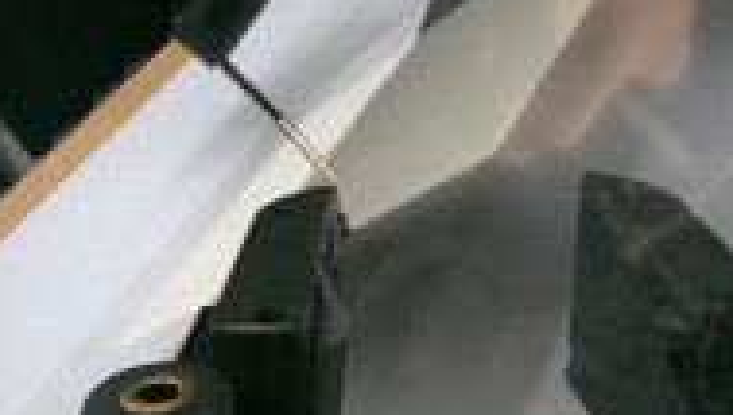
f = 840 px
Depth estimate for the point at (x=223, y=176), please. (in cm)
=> Approximately 40.9 cm.
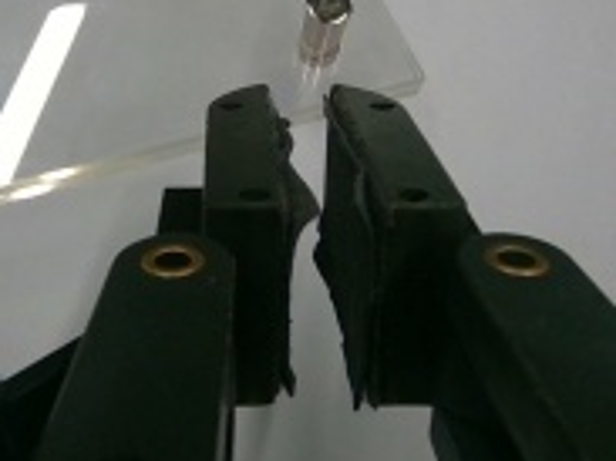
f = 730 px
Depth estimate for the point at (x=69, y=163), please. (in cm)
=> Approximately 13.1 cm.
